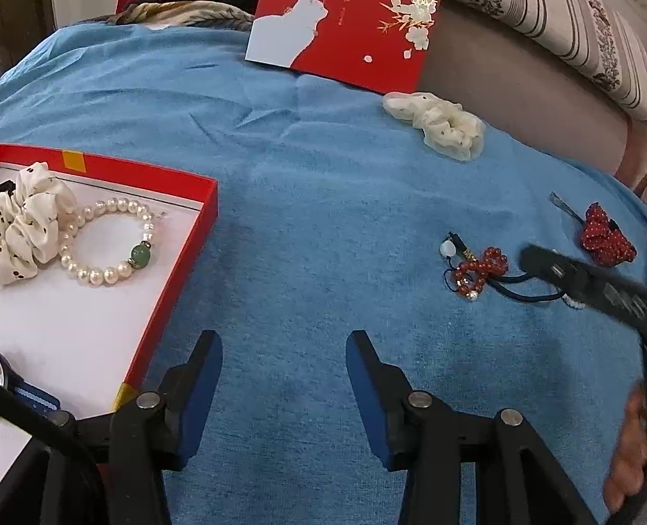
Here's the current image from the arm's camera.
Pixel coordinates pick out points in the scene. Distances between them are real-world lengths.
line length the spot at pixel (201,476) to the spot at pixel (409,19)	19 inches
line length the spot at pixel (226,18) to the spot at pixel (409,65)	12 inches
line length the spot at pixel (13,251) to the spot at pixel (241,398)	6 inches
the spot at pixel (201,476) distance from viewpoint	4 inches
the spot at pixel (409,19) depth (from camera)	12 inches
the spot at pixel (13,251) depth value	5 inches
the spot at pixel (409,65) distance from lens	14 inches
